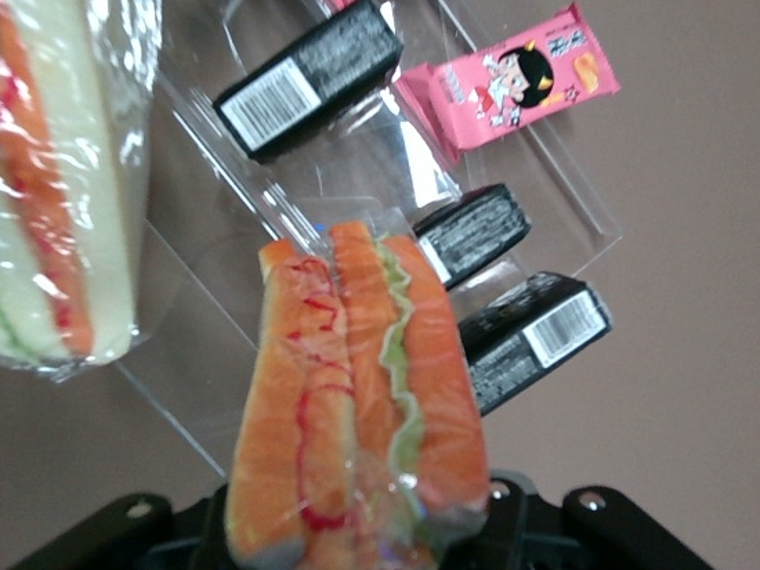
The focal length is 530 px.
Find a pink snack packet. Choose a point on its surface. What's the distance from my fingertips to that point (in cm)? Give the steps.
Where the fingertips would meet: pixel (381, 441), depth ≈ 15.5 cm
Pink snack packet: pixel (471, 98), depth ≈ 28.5 cm
Ahead = object depth - fingertip depth = 28.5 - 15.5 = 13.0 cm
Right of the fingertips ≈ 4.0 cm
Down from the fingertips ≈ -13.9 cm
Distance = √(ahead² + right² + down²) = √(13.0² + 4.0² + (-13.9)²) = 19.4 cm
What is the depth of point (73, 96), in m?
0.112
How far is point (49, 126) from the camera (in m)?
0.116
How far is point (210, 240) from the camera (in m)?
0.329
